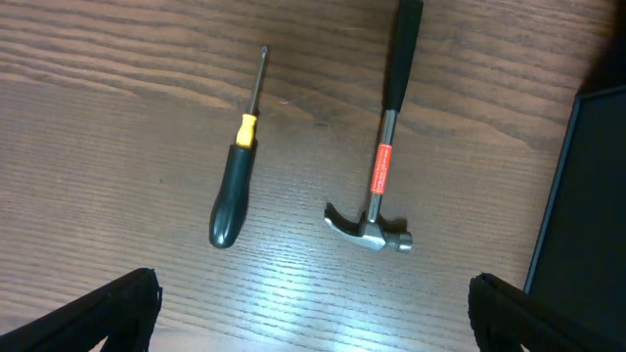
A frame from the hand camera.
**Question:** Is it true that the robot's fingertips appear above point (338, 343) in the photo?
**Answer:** Yes.

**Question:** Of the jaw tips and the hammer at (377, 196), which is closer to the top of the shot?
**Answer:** The hammer at (377, 196) is nearer the top of the shot than the jaw tips.

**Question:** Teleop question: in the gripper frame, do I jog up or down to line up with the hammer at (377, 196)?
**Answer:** You'd move down.

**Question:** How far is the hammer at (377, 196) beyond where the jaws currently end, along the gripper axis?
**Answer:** 5.1 in along the approach axis.

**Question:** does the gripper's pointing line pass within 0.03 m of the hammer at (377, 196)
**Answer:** no

